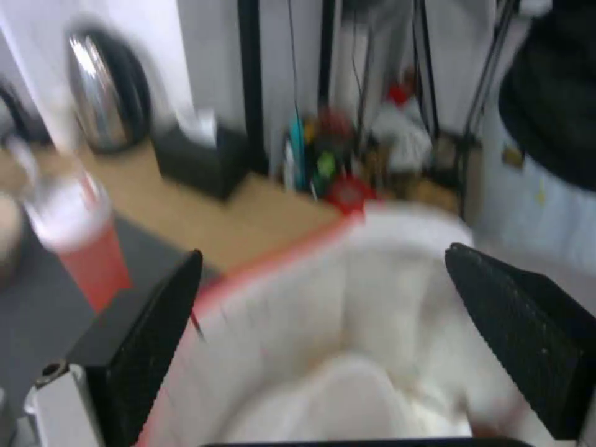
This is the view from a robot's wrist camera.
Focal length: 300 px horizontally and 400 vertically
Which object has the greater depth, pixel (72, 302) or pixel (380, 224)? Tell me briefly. Looks like pixel (72, 302).
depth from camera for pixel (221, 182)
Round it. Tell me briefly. Pixel (221, 182) sits about 0.70 m away.
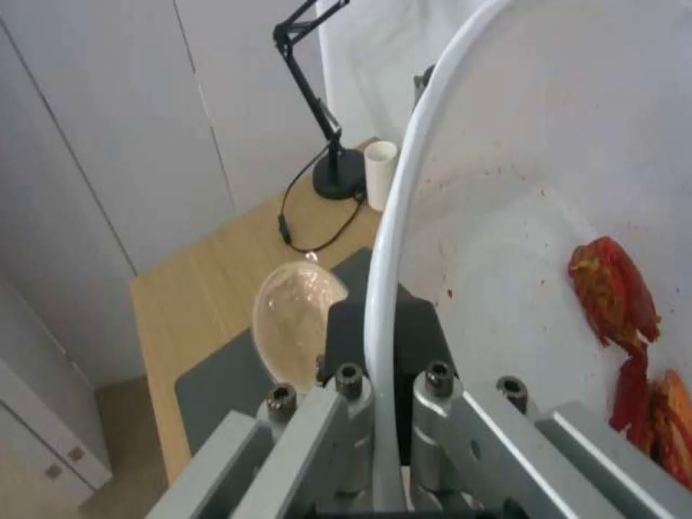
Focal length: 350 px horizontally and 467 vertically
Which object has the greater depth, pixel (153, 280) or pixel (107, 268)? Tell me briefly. Looks like pixel (107, 268).
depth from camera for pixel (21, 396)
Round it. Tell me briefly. Pixel (21, 396) sits about 0.99 m away.
